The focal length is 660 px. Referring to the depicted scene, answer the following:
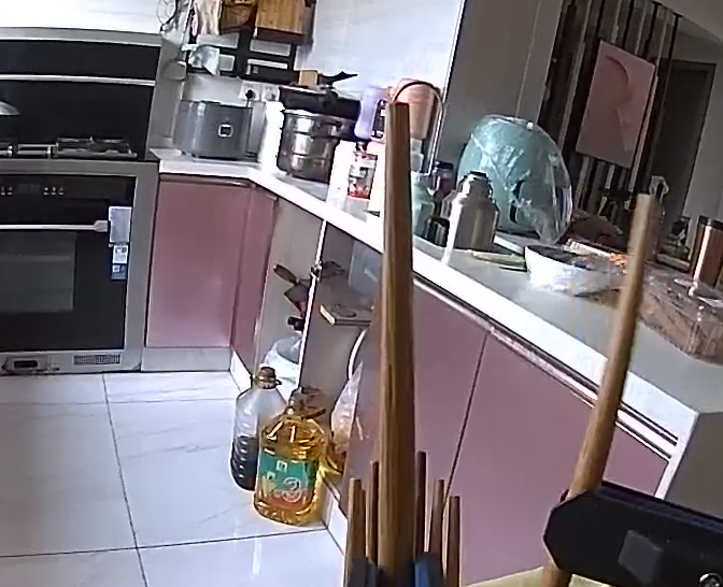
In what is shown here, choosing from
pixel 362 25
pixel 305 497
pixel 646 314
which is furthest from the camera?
pixel 362 25

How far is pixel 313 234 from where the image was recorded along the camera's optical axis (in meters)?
1.851

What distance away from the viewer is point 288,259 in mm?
2024

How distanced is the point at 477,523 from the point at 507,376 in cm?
26.4

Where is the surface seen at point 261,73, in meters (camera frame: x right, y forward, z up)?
(-0.422, 2.703, 0.947)

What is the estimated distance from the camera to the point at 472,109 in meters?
1.835

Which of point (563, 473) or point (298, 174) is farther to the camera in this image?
point (298, 174)

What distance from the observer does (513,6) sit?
5.853 ft

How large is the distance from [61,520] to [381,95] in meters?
1.478

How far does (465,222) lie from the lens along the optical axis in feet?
4.591

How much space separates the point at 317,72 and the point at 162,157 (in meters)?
0.728

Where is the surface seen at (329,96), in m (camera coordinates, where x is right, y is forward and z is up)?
(-0.101, 2.013, 0.621)

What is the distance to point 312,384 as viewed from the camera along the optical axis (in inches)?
71.84

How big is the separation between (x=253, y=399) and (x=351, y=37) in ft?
4.666

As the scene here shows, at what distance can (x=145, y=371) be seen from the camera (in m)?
2.381

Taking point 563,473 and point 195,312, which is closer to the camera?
point 563,473

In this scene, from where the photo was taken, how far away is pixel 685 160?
13.278 feet

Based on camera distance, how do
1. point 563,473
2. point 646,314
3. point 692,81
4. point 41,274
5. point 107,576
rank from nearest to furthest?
point 563,473
point 646,314
point 107,576
point 41,274
point 692,81

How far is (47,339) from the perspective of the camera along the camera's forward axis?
7.162 feet

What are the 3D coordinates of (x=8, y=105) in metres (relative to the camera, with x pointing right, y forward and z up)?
(-1.265, 2.092, 0.724)

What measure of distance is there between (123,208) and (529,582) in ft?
6.584

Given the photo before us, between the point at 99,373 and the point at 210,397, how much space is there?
0.438 metres

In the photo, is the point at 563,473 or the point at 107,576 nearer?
the point at 563,473
